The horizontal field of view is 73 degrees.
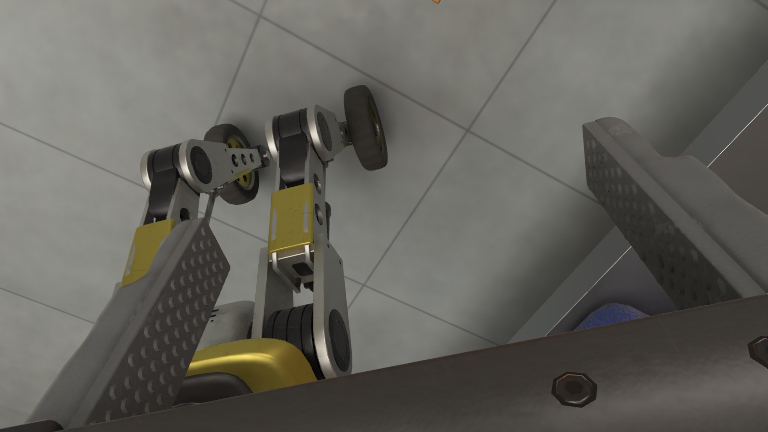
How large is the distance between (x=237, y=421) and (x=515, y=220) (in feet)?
4.968

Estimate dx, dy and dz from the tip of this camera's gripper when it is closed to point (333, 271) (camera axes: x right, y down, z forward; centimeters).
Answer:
(-7.4, 8.3, 58.2)

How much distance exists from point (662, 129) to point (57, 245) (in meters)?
1.795

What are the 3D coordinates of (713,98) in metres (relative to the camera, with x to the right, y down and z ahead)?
(0.849, -0.303, 1.330)

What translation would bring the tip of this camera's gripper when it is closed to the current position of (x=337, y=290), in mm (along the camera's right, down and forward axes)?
(-68, 110, 580)

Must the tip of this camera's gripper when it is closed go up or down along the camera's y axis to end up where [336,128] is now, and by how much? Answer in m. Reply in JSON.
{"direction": "up", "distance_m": 0.166}

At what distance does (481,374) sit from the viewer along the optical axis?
62 mm

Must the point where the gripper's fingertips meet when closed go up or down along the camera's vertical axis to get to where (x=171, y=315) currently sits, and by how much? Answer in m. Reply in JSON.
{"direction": "down", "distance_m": 0.029}

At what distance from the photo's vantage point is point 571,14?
1234mm

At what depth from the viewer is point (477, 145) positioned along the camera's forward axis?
1.407 m

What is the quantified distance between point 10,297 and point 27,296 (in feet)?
0.193

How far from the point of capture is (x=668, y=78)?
1.307 m

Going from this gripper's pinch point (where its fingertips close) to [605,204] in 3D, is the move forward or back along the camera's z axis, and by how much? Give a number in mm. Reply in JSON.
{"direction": "back", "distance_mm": 19}

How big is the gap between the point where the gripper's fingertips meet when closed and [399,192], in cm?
133.4

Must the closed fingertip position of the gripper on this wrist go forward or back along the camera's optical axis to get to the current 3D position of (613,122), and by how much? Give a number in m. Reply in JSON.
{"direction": "back", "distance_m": 0.019}

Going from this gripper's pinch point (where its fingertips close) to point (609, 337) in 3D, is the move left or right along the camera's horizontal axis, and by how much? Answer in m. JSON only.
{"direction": "right", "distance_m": 0.024}

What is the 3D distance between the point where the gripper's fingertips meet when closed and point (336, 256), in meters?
0.625

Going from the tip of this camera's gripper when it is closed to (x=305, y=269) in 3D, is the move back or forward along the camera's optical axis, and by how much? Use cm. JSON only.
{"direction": "forward", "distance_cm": 60.7}

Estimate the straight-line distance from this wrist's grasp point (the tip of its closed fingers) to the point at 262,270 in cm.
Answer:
60.0

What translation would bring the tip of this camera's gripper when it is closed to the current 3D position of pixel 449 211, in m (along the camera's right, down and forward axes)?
(0.189, -0.009, 1.360)
